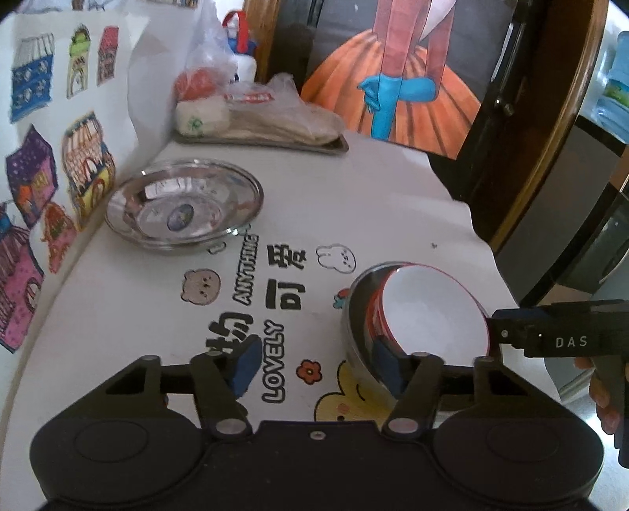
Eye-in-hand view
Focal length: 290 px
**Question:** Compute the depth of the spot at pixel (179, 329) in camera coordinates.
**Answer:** 7.9 in

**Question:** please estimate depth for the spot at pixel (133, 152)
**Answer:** 11.3 in

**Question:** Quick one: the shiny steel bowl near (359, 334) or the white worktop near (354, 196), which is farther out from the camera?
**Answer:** the white worktop

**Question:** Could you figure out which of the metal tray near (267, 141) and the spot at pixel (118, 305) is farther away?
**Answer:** the metal tray near (267, 141)

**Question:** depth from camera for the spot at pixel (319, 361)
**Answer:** 8.3 in

